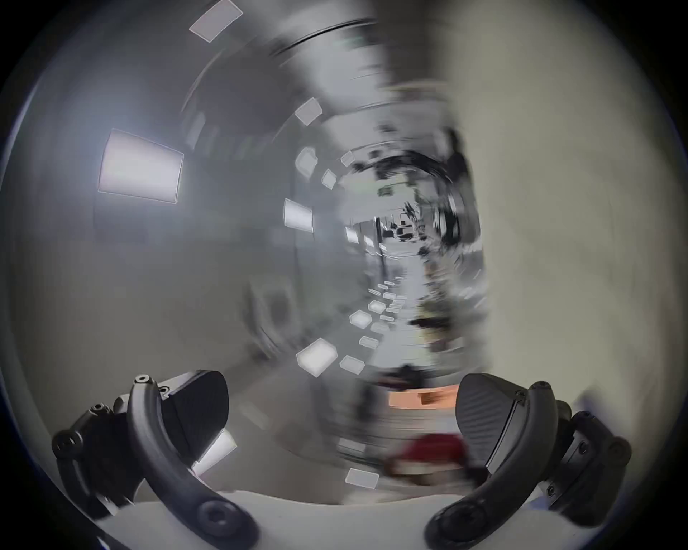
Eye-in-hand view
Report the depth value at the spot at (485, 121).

It's about 0.374 metres away.

